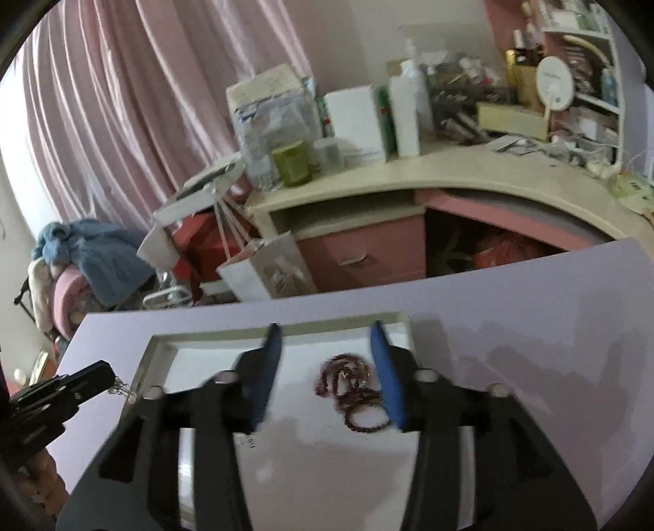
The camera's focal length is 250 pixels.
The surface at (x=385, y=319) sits 21.0 cm from the camera.
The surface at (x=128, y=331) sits 32.8 cm from the camera.
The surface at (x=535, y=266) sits 20.7 cm from the camera.
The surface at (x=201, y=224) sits 67.1 cm from the camera.
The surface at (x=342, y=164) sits 57.7 cm from the camera.
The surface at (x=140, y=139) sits 66.6 cm from the camera.
